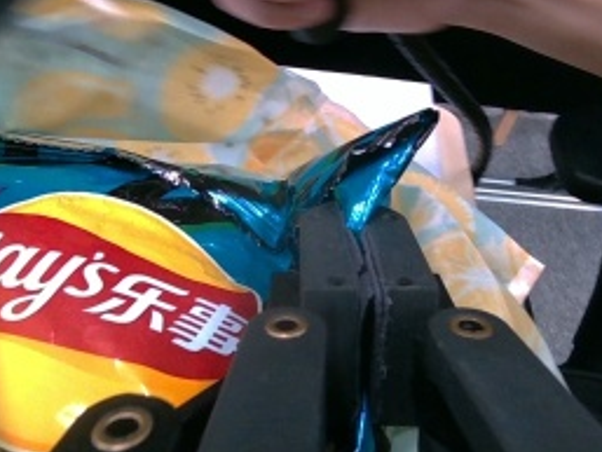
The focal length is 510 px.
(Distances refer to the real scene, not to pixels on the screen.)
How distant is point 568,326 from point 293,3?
1104 mm

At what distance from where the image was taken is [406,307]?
78 millimetres

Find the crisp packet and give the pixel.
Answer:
(94, 293)

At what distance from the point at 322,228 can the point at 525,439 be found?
5.3 centimetres

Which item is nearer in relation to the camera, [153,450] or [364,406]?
[153,450]

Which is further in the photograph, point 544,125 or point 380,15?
point 544,125

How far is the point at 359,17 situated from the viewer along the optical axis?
0.625 feet

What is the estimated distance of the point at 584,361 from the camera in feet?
1.60

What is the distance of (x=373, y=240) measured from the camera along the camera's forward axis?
0.307 feet

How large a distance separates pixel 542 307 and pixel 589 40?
100.9cm

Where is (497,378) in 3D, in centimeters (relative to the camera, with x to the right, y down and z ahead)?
(2.3, 1.8, 6.1)

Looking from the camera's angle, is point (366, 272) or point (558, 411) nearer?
point (558, 411)

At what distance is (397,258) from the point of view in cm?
8.6

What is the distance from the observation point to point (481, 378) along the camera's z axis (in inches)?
2.39

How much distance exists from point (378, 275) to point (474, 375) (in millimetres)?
26

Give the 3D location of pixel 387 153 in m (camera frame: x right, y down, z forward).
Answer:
(0.019, -0.016, 0.114)

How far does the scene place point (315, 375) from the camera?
61mm

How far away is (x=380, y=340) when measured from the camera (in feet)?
0.26
